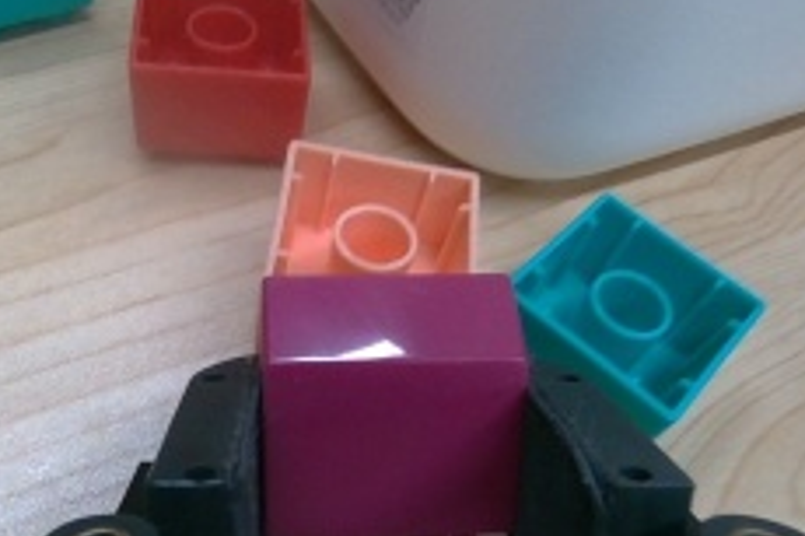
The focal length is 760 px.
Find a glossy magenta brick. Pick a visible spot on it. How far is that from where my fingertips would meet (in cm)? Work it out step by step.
Where the fingertips would meet: at (373, 430), depth ≈ 11.4 cm
Glossy magenta brick: at (393, 352), depth ≈ 8.3 cm
Forward = object depth - fingertip depth = 8.3 - 11.4 = -3.1 cm
Right of the fingertips ≈ 0.0 cm
Down from the fingertips ≈ -1.0 cm
Straight-line distance = sqrt(forward^2 + right^2 + down^2) = sqrt((-3.1)^2 + 0.0^2 + (-1.0)^2) = 3.3 cm
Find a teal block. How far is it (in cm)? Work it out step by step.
Location: (635, 317)
Edges: (542, 252), (713, 374)
Size in pixels = sqrt((713 - 542)^2 + (374 - 252)^2) = 210 px
True size ≈ 3.1 cm
Distance from the camera = focal length * true size / size in pixels = 760 * 3.1 / 210 = 11.2 cm
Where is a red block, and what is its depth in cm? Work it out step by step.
Location: (218, 61)
Edges: (130, 56), (305, 69)
Size in pixels = sqrt((305 - 130)^2 + (69 - 56)^2) = 175 px
True size ≈ 3.1 cm
Distance from the camera = focal length * true size / size in pixels = 760 * 3.1 / 175 = 13.5 cm
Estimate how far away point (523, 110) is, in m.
0.132
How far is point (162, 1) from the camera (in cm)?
14.5
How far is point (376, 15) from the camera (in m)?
0.141
